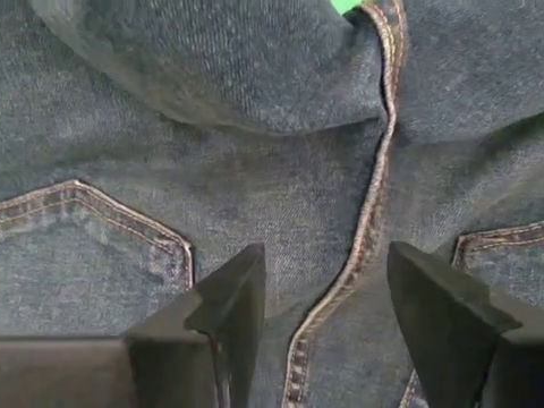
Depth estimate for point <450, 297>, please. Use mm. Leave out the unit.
71

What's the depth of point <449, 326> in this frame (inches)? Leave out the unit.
2.8

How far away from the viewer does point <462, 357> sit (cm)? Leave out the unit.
6.7

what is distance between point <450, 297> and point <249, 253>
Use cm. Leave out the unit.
4.8

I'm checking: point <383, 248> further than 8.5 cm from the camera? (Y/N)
Y

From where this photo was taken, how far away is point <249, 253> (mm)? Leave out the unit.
96

